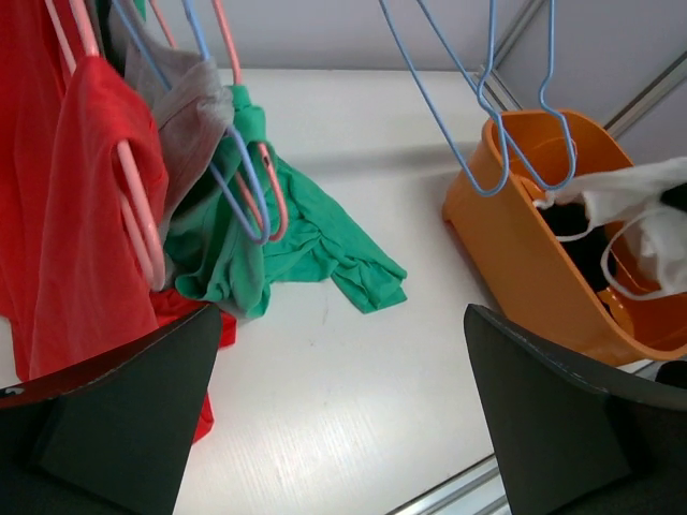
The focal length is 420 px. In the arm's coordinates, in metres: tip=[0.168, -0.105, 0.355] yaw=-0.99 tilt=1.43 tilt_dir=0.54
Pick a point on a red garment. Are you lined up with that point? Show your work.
Red garment: at (75, 215)
Where the gripper would land if lowered vertically: (249, 446)
Offset right in the image ≈ -0.116 m
Offset up in the image ≈ 0.059 m
Image right, in the arm's axes = (cos(yaw), sin(yaw)) = (cos(-0.99), sin(-0.99)) = (0.549, -0.836)
Image up, in the arm's axes = (-sin(yaw), cos(yaw)) = (0.836, 0.549)
Move = offset right × image right + offset up × image up = -0.116 × (0.549, -0.836) + 0.059 × (0.836, 0.549) = (-0.014, 0.129) m
New position = tip + move = (0.168, -0.105) + (-0.014, 0.129) = (0.154, 0.024) m
Distance to move = √((-0.014)² + 0.129²) = 0.130 m
Lined up (within 0.02 m)? 0.130 ≥ 0.02, so no
